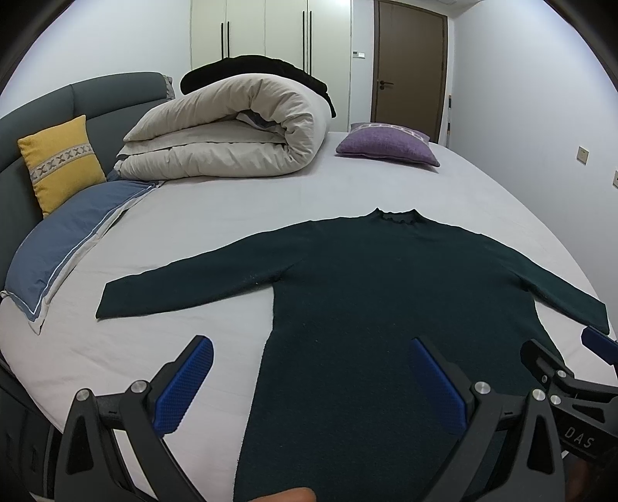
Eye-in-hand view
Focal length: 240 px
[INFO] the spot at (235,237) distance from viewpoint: 465mm
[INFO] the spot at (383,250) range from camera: 421mm
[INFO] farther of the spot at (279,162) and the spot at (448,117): the spot at (448,117)
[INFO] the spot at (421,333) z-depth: 284mm
